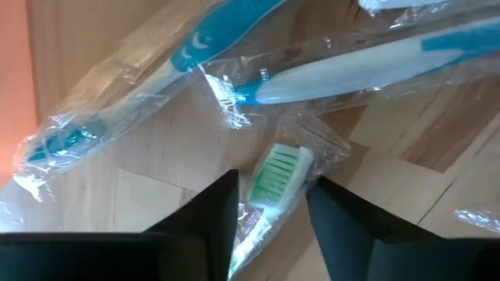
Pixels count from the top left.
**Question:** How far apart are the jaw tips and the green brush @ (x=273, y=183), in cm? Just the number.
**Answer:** 1.4

